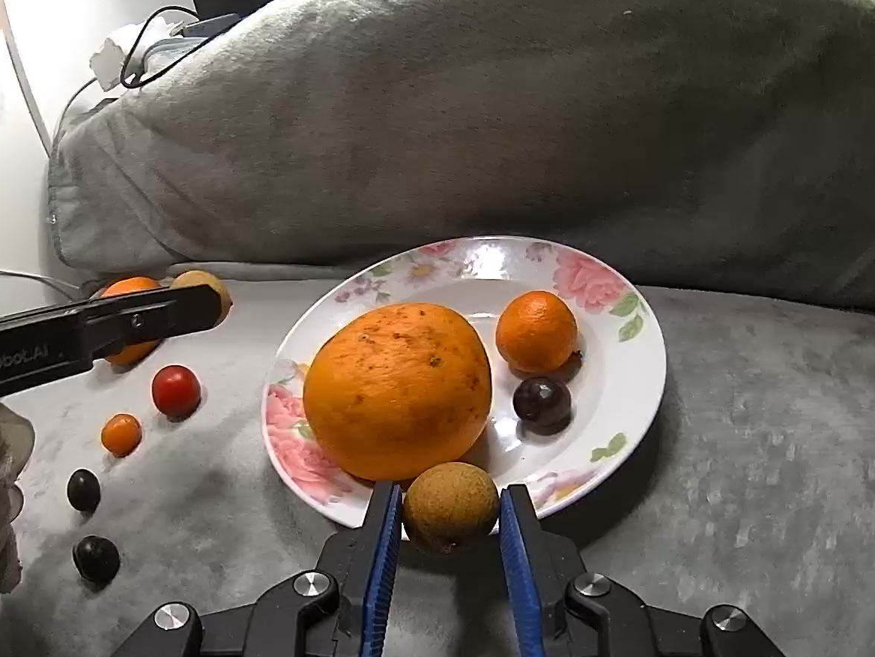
distant one of the floral white plate, the grey cushion at (814, 476): floral white plate
the dark cherry at (539, 398) width (real) (cm): 2
